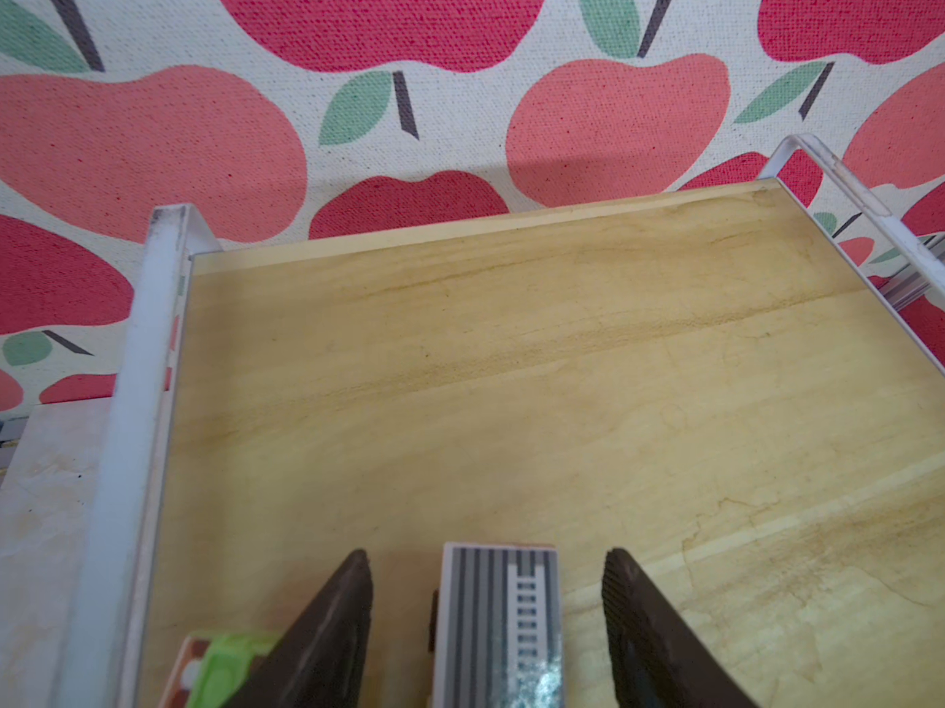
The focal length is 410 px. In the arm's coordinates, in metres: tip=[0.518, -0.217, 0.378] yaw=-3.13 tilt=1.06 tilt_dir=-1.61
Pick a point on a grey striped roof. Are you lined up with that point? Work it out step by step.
Grey striped roof: at (503, 616)
Where the gripper would land, going straight down: (491, 565)
Gap right in the image ≈ 0.002 m
Gap up in the image ≈ -0.010 m
Image right, in the arm's axes = (cos(yaw), sin(yaw)) = (cos(-3.13), sin(-3.13)) = (-1.000, -0.012)
Image up, in the arm's axes = (-sin(yaw), cos(yaw)) = (0.012, -1.000)
Move = gap right × image right + gap up × image up = 0.002 × (-1.000, -0.012) + (-0.010) × (0.012, -1.000) = (-0.002, 0.010) m
Goal = tip + move = (0.518, -0.217) + (-0.002, 0.010) = (0.516, -0.207) m
Length of the move = √((-0.002)² + 0.010²) = 0.010 m
Lined up (within 0.02 m)? 0.010 < 0.02, so yes
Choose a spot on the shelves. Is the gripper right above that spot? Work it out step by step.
Shelves: at (548, 354)
Where the gripper would land, going straight down: (491, 565)
Gap right in the image ≈ 0.025 m
Gap up in the image ≈ 0.069 m
Image right, in the arm's axes = (cos(yaw), sin(yaw)) = (cos(-3.13), sin(-3.13)) = (-1.000, -0.012)
Image up, in the arm's axes = (-sin(yaw), cos(yaw)) = (0.012, -1.000)
Move = gap right × image right + gap up × image up = 0.025 × (-1.000, -0.012) + 0.069 × (0.012, -1.000) = (-0.024, -0.069) m
Goal = tip + move = (0.518, -0.217) + (-0.024, -0.069) = (0.494, -0.286) m
Length of the move = √((-0.024)² + (-0.069)²) = 0.073 m
Lined up (within 0.02 m)? 0.073 ≥ 0.02, so no
